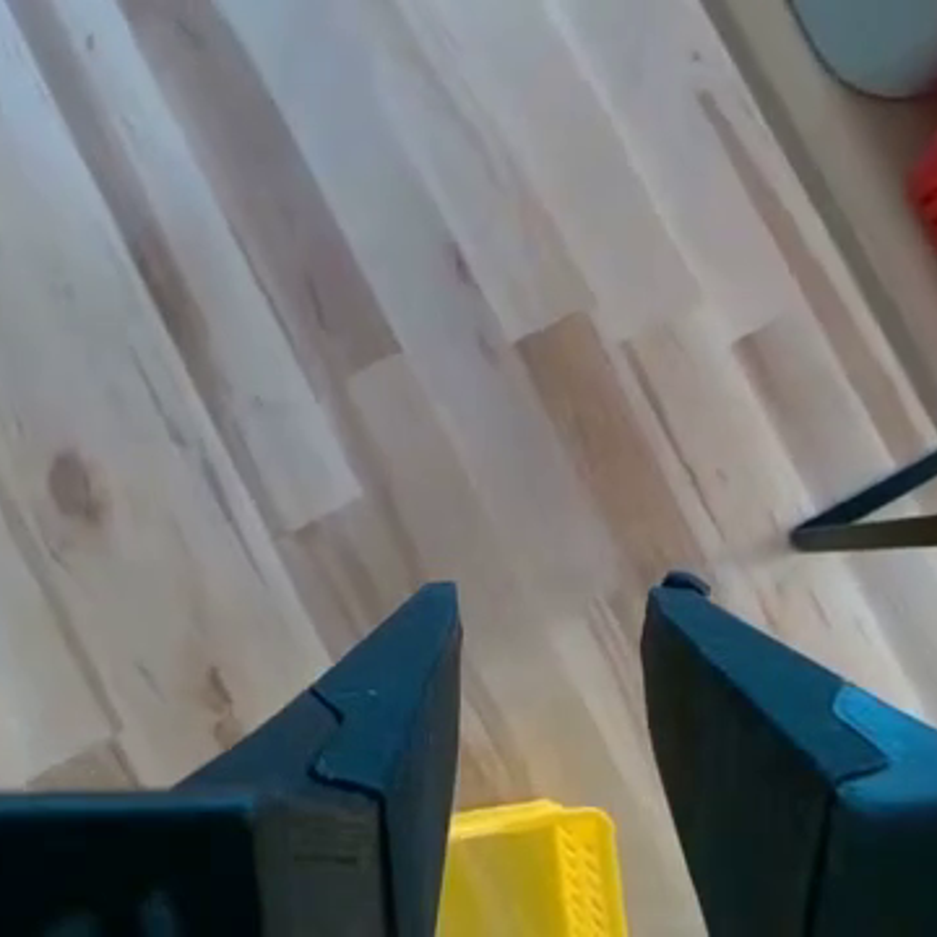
Q: Using the camera on the wrist, should the hand be nudged up or down to point right at the loose yellow basket seen at x=524, y=873?
A: down
Q: Depth estimate for the loose yellow basket seen at x=524, y=873, please. Roughly is fine.
A: ~33 centimeters
